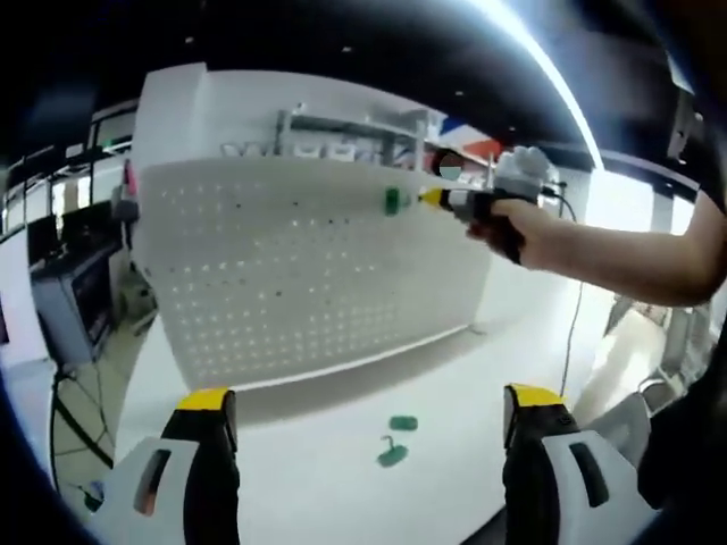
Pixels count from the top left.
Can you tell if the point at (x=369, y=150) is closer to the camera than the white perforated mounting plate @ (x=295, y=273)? Nope
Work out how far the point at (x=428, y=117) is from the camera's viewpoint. About 244 centimetres
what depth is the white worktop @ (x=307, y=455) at About 26 centimetres
